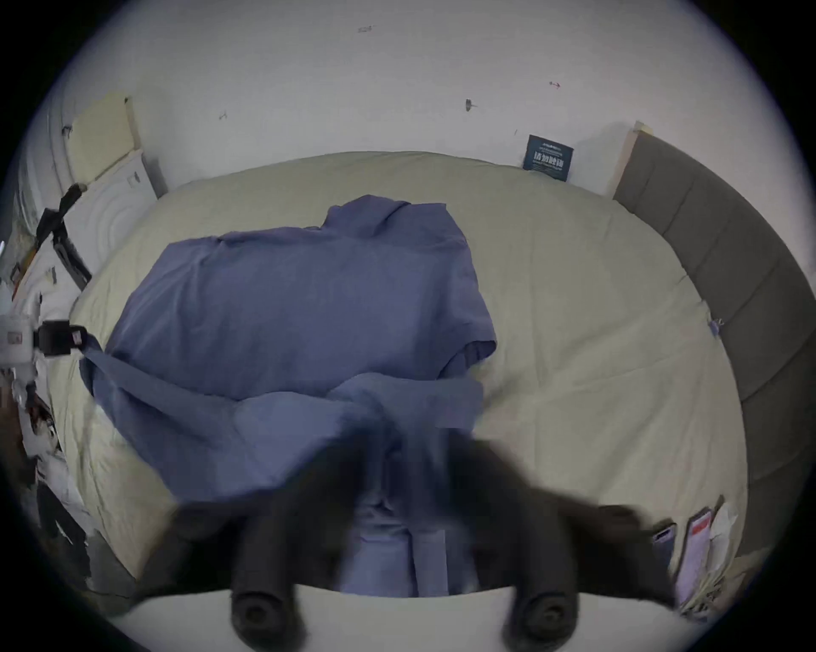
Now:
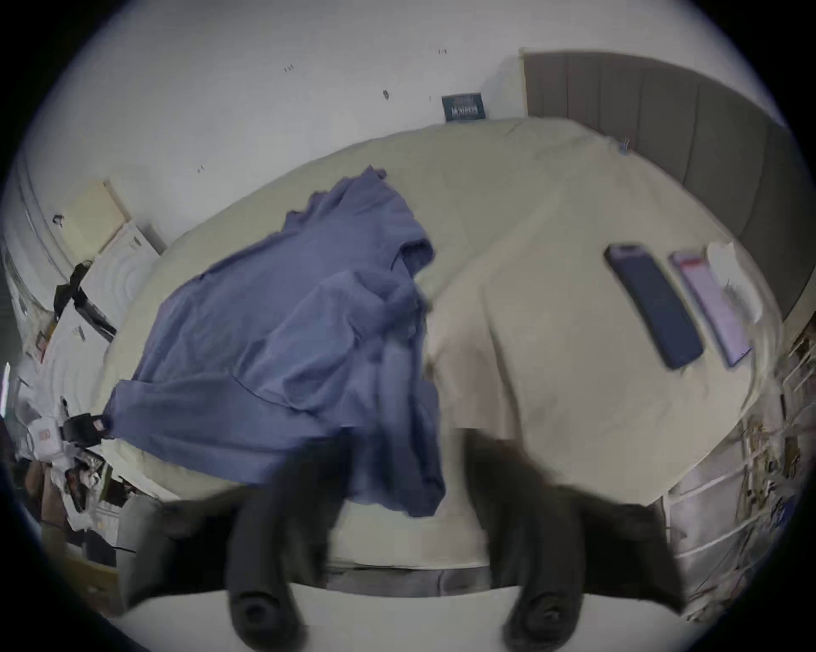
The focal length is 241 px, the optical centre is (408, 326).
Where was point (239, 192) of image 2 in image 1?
[260, 159]
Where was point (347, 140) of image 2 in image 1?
[405, 143]
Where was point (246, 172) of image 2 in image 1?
[275, 139]
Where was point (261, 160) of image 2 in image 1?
[296, 131]
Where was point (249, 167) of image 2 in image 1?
[280, 134]
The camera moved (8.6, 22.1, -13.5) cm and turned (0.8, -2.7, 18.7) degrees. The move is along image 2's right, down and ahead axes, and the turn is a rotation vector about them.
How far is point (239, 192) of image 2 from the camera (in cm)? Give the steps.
In image 1: (260, 159)
Lens distortion: too large to triangulate
Depth ≈ 90.2 cm
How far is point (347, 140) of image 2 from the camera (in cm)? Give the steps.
In image 1: (405, 143)
Lens distortion: too large to triangulate
Depth ≈ 82.3 cm
